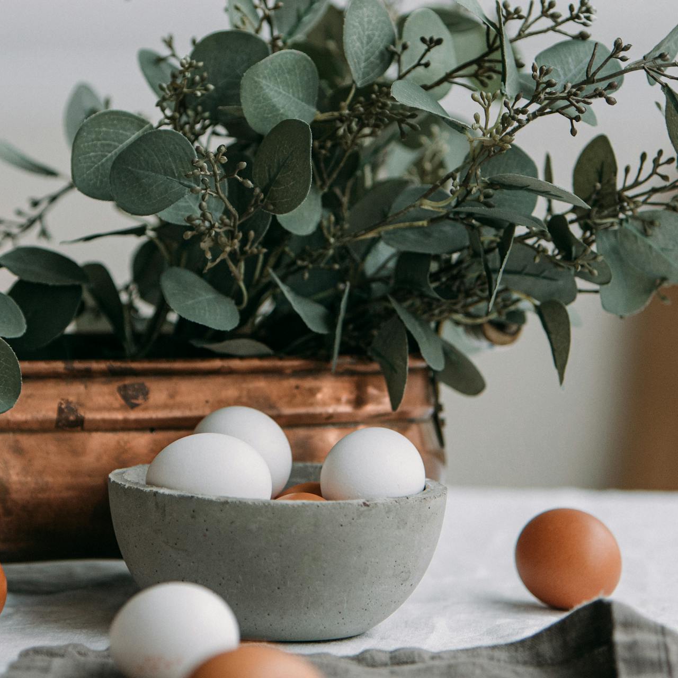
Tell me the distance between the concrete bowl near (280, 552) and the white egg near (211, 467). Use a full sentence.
From the concrete bowl near (280, 552) to the white egg near (211, 467) it is 4.8 centimetres.
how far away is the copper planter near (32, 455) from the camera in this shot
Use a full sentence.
From the viewpoint of this photo, the copper planter near (32, 455) is 66.2 centimetres away.
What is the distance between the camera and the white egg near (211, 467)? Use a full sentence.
Looking through the camera, the white egg near (211, 467) is about 57.3 centimetres away.
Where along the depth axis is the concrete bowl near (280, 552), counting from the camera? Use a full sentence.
The camera is separated from the concrete bowl near (280, 552) by 56.0 centimetres.
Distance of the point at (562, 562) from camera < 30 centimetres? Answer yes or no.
No.
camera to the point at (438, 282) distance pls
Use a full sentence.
Looking through the camera, the point at (438, 282) is about 70.7 centimetres away.
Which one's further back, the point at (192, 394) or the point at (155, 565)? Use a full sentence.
Measured from the camera, the farther of the point at (192, 394) and the point at (155, 565) is the point at (192, 394).
